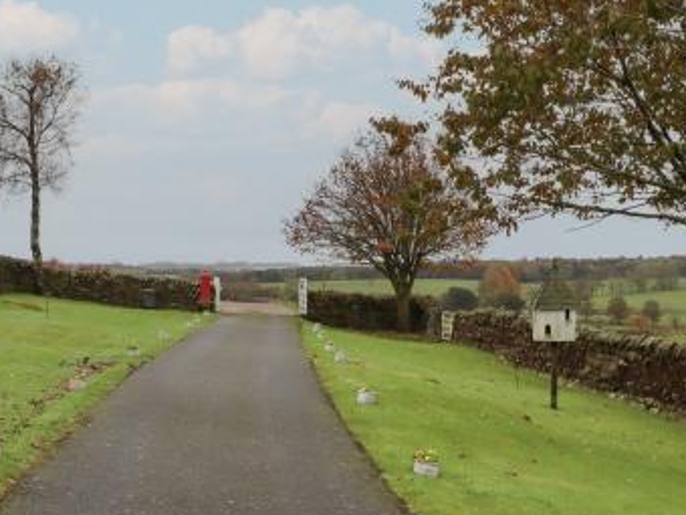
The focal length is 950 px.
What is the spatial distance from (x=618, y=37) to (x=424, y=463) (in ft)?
32.5

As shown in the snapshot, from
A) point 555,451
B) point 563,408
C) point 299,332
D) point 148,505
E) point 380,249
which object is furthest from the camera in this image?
point 380,249

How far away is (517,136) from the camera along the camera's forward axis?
20613 mm

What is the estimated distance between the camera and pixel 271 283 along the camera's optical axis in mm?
73118

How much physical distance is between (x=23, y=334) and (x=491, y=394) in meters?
14.8

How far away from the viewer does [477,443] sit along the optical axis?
1874cm

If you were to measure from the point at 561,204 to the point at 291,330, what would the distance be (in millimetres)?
22786

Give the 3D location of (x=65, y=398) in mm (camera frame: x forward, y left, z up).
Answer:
(17719, 5376, -2738)

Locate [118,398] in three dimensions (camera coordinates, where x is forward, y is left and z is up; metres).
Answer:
(18.45, 4.50, -2.83)

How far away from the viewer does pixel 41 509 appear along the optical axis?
10.4 metres

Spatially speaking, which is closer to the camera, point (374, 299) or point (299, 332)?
point (299, 332)

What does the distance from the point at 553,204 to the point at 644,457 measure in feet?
19.0

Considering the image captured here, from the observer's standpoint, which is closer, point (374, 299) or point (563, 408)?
point (563, 408)

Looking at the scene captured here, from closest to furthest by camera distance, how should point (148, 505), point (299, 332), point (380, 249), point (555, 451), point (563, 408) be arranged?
point (148, 505) < point (555, 451) < point (563, 408) < point (299, 332) < point (380, 249)

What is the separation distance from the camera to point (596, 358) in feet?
112

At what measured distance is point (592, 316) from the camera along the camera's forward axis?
41713 millimetres

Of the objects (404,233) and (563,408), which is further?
(404,233)

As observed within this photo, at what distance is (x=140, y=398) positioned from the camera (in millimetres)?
18606

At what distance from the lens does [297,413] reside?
1868cm

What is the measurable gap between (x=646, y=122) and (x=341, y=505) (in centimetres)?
1164

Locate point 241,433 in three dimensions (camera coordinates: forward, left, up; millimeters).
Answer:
(16033, 1745, -3021)

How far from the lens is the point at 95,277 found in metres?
52.6

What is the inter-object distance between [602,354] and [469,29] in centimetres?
1575
